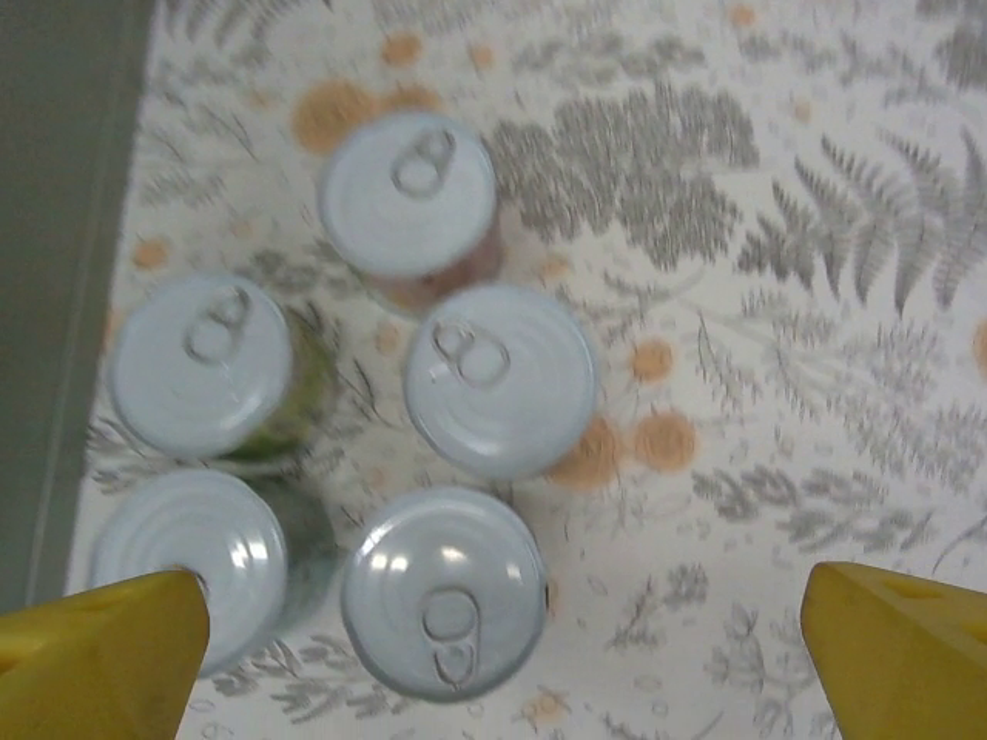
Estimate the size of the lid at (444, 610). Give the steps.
True size ≈ 7.3 cm
Edges: (444, 487), (444, 700)
Size in the image = 700 − 487 = 213 px
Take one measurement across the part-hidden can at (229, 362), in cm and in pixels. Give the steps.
True size ≈ 7.1 cm
Edges: (165, 454), (273, 301)
Size in the image = √((273 − 165)² + (454 − 301)²) = 187 px
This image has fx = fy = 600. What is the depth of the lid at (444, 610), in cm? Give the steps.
Distance from the camera = focal length × true size / size in the image = 600 × 7.3 / 213 = 20.6 cm
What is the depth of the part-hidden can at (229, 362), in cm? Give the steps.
Distance from the camera = focal length × true size / size in the image = 600 × 7.1 / 187 = 22.8 cm
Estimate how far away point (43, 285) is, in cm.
26.5
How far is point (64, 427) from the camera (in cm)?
27.6
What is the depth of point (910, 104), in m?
0.316
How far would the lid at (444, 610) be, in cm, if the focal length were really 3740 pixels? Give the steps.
Distance from the camera = focal length × true size / size in the image = 3740 × 7.3 / 213 = 128.2 cm
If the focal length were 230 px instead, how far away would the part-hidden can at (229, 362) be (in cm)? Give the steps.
Distance from the camera = focal length × true size / size in the image = 230 × 7.1 / 187 = 8.7 cm
